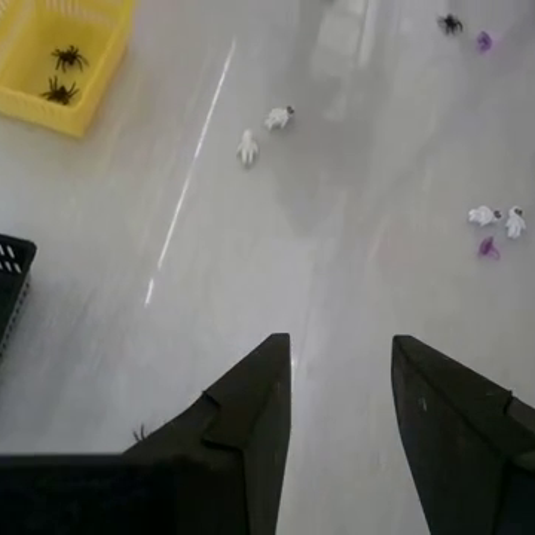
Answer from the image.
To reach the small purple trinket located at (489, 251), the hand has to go right.
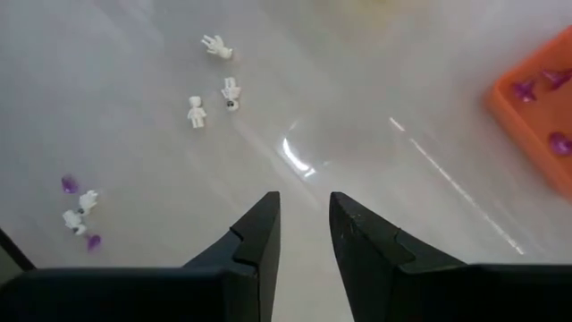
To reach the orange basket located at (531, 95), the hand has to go right.
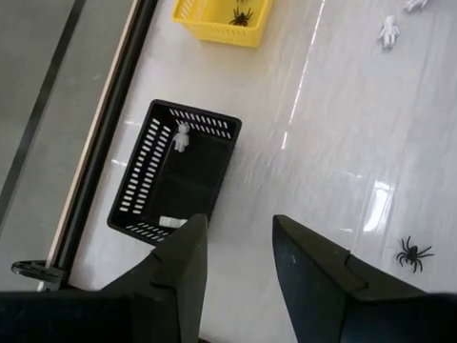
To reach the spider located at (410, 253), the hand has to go right.
